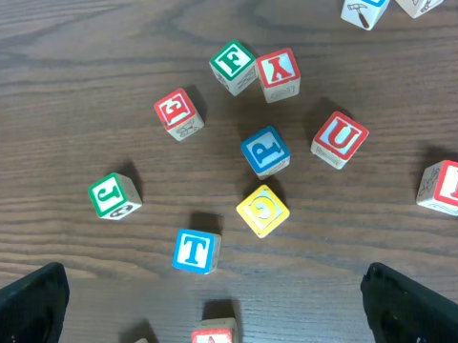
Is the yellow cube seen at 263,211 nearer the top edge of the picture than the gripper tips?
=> yes
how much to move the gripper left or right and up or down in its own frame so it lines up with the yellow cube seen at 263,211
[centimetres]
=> 3.9 centimetres to the right, 5.7 centimetres down
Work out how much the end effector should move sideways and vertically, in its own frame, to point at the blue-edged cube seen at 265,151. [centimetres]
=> 4.2 centimetres to the right, 2.0 centimetres down
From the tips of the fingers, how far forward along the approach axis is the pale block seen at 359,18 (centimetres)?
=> 22.8 centimetres
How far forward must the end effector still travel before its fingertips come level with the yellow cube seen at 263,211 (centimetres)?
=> 12.6 centimetres
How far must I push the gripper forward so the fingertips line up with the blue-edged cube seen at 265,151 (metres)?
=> 0.153 metres
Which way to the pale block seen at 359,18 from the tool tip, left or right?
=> right
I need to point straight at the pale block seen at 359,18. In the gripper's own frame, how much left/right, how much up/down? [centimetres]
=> 12.8 centimetres to the right, 7.5 centimetres up
